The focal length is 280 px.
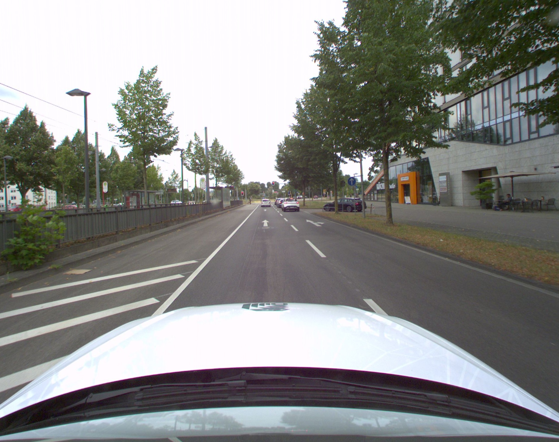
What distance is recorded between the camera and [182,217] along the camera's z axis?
17996 millimetres

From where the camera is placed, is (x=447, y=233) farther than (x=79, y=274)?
Yes

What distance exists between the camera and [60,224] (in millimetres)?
5968

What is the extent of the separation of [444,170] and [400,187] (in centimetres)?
902

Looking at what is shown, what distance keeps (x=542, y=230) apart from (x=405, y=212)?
1348 centimetres

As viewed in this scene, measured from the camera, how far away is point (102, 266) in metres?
6.47

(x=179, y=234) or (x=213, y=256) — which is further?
(x=179, y=234)

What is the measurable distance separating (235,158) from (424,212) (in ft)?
89.7

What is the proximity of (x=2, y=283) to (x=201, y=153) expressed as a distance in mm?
20382

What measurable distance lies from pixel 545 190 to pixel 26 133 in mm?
51737

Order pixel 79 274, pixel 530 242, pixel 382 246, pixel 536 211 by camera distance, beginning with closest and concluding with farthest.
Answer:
pixel 79 274 < pixel 382 246 < pixel 530 242 < pixel 536 211

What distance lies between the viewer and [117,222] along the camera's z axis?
957 centimetres

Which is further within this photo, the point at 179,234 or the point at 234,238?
the point at 179,234

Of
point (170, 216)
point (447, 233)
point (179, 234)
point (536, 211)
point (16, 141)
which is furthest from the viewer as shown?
point (16, 141)

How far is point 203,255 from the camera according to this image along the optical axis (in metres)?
7.65

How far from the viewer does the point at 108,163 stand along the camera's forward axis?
145 feet

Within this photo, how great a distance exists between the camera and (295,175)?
4323cm

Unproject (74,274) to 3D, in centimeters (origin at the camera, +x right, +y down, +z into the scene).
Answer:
(-437, 112, 575)

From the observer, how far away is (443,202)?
30.0 m

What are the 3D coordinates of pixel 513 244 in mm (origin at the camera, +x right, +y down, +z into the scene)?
(6653, 613, 8601)

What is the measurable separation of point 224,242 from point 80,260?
14.2 ft

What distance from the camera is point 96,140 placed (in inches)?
1056

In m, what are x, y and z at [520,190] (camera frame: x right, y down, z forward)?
(17.79, -2.33, 22.01)
